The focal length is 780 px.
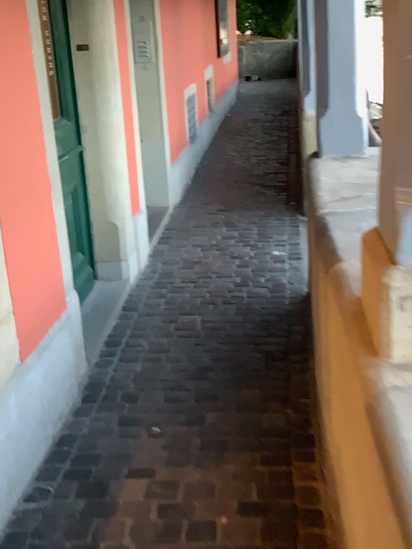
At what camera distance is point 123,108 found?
4.39 metres

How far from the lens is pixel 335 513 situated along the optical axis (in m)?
1.72

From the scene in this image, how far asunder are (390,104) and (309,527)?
127cm

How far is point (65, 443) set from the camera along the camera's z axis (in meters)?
2.69

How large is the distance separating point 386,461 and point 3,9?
1.88m

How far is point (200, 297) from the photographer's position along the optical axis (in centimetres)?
403

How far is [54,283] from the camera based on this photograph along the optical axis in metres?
2.89

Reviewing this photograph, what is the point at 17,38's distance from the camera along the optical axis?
2.50m

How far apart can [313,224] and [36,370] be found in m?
1.04

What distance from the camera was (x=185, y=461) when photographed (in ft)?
8.35

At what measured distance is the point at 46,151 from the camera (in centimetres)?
288

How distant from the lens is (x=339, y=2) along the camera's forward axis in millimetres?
3446

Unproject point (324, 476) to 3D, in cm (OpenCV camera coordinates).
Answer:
(27, 47, 180)

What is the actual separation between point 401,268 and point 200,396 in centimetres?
164

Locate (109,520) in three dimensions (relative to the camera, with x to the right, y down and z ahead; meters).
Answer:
(-0.28, 0.71, 2.27)

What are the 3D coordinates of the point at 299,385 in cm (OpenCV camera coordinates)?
(36, 43, 304)
